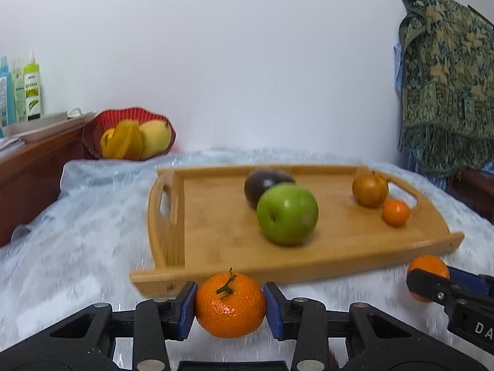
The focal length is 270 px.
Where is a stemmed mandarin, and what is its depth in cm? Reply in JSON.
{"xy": [230, 306], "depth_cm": 12.2}
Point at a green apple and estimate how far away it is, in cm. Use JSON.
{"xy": [287, 214], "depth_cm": 24.1}
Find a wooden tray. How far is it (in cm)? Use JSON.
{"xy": [307, 262], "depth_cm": 21.9}
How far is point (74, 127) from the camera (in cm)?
51.7
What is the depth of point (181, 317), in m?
0.10
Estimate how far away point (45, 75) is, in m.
0.58
